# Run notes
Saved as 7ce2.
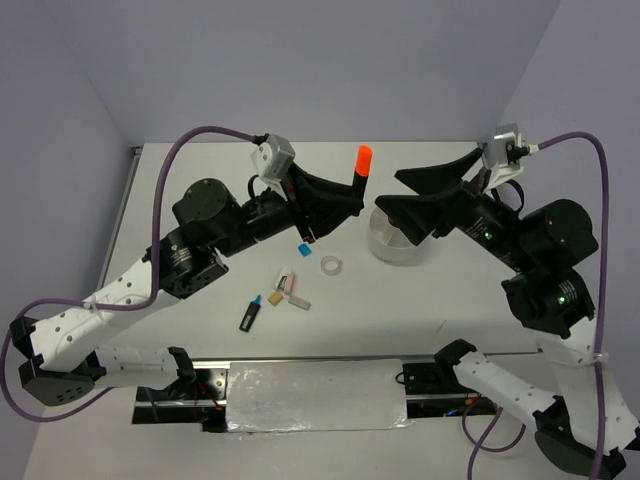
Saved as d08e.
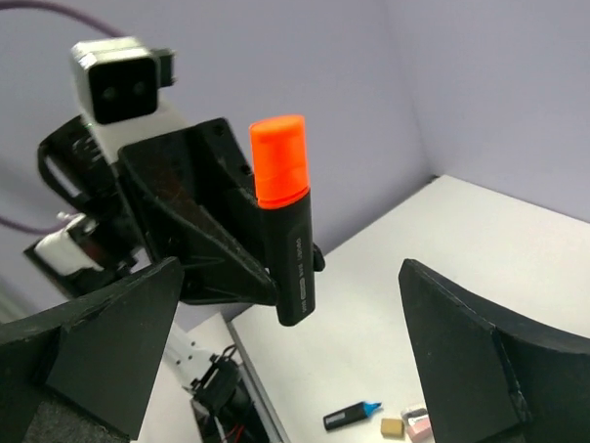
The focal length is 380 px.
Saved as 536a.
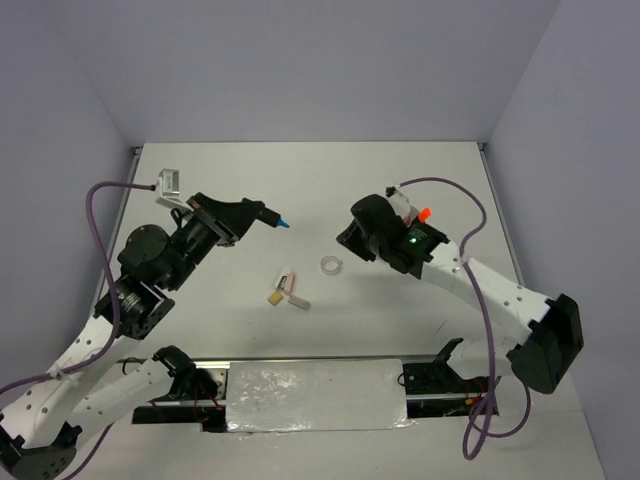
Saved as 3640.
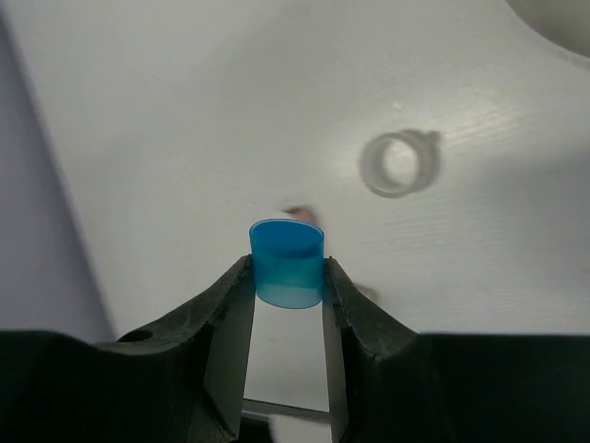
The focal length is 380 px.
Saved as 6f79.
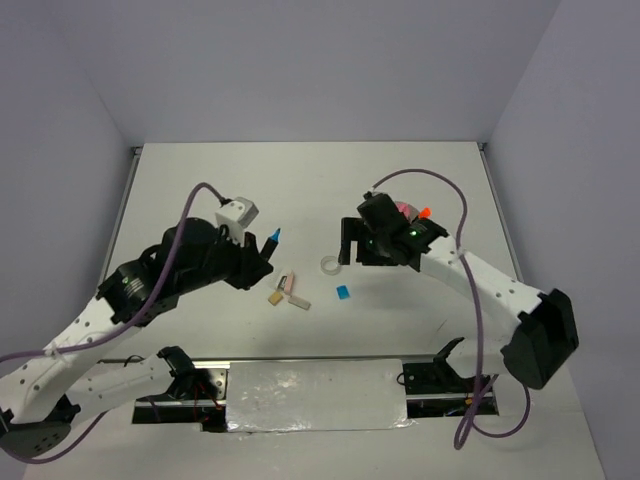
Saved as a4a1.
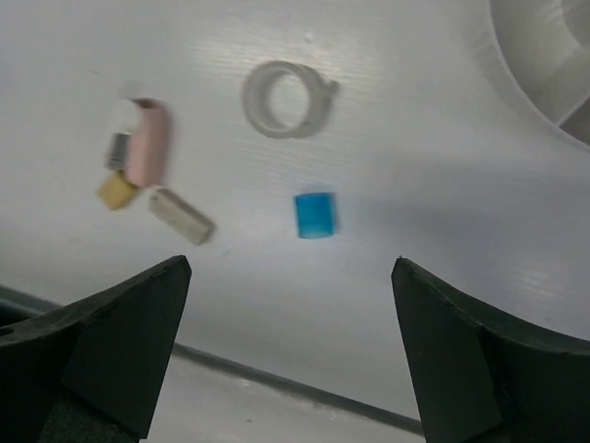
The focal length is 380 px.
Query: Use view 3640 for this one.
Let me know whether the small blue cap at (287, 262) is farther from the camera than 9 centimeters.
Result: Yes.
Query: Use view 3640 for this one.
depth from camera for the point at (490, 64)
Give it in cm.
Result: 24.0 centimeters.
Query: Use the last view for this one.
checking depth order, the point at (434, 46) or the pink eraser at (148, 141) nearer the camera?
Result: The point at (434, 46) is the nearer one.
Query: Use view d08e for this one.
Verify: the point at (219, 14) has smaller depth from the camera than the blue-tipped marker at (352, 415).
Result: No.
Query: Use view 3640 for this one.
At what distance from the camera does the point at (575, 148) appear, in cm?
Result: About 22.5 centimeters from the camera.
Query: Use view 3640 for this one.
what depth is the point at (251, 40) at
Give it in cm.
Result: I'd say 34.3 centimeters.
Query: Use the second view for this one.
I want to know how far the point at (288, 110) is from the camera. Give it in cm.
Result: 86.7 centimeters, roughly.
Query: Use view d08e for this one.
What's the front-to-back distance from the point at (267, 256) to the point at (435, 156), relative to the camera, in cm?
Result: By about 87.5 centimeters.
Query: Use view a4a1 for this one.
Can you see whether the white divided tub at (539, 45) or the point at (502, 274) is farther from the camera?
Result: The more distant is the point at (502, 274).
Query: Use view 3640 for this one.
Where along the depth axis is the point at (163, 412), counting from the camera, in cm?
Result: I'd estimate 5.8 centimeters.
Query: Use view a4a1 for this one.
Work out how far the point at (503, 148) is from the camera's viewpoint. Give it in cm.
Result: The depth is 23.0 centimeters.
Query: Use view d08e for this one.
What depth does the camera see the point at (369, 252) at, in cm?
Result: 92.6 centimeters or so.
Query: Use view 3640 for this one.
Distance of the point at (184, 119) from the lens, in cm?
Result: Its depth is about 42.1 centimeters.
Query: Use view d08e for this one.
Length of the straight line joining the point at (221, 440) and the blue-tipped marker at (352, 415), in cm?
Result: Approximately 25.1 centimeters.
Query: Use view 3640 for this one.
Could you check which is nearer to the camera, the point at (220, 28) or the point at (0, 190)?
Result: That would be the point at (220, 28).
